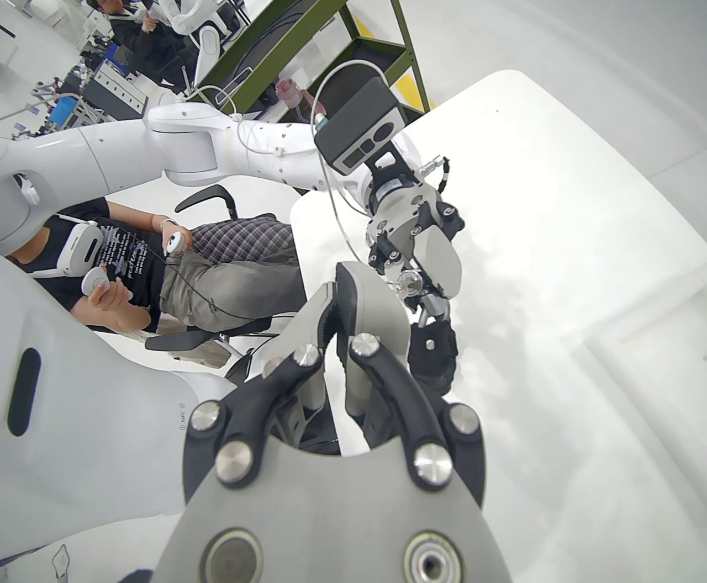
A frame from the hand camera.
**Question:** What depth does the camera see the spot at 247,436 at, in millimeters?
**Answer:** Estimated at 62mm.

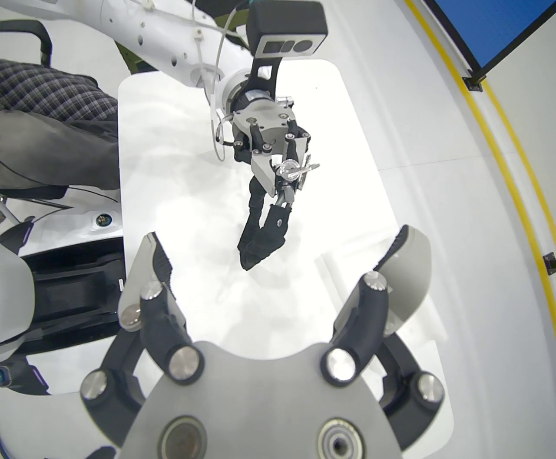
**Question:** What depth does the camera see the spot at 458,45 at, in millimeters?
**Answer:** Estimated at 1633mm.

